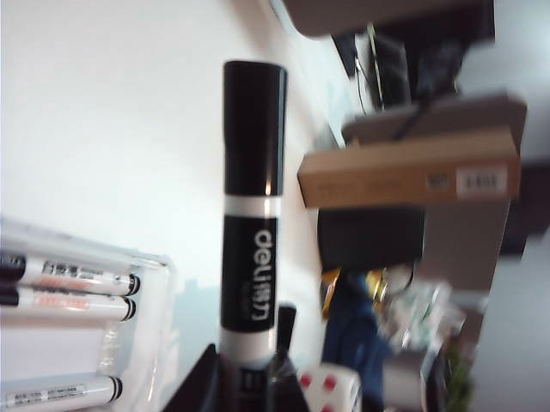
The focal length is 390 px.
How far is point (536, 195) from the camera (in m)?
1.150
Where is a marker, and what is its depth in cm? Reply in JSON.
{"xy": [26, 269], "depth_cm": 19.0}
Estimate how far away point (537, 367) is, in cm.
271.7
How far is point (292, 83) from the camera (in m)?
0.606
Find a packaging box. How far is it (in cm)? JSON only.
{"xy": [470, 165], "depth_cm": 50.4}
